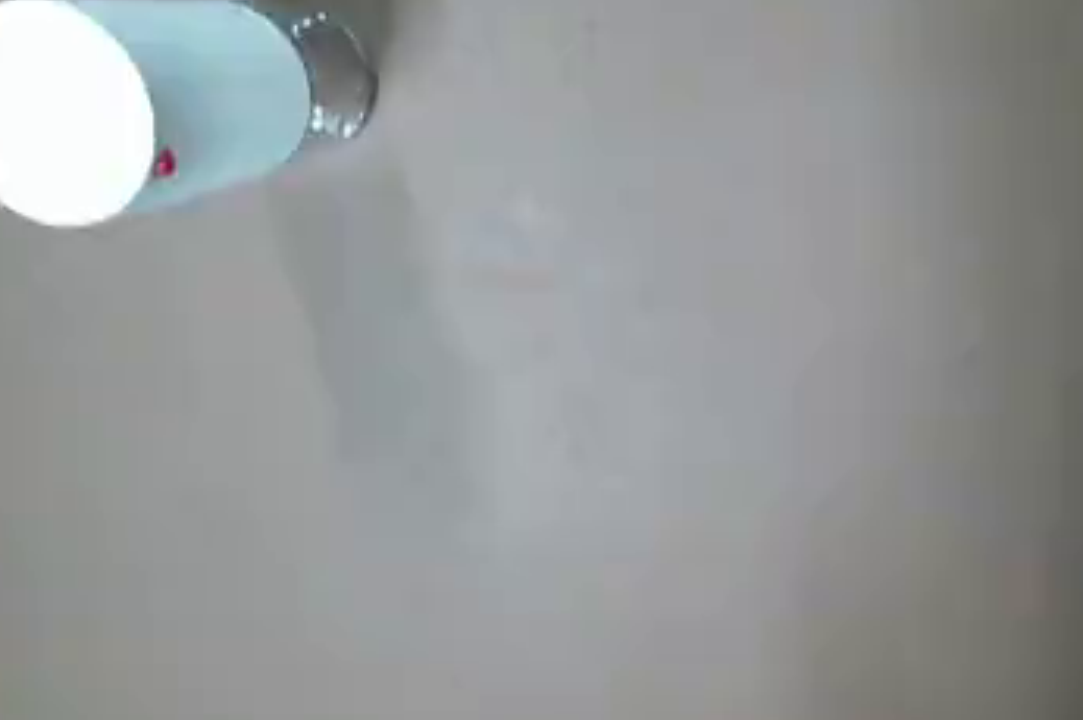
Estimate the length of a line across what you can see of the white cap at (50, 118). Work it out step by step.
True size ≈ 5.9 cm
Opposite edges: (50, 1), (50, 223)
Size in pixels = 223 - 1 = 222 px
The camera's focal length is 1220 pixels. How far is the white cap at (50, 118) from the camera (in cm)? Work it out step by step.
Depth = focal length × true size / size in pixels = 1220 × 5.9 / 222 = 32.4 cm
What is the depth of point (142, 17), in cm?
34.4
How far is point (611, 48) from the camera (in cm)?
48.0
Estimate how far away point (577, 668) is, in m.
0.579
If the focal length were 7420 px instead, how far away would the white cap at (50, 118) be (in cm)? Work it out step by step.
Depth = focal length × true size / size in pixels = 7420 × 5.9 / 222 = 197.2 cm
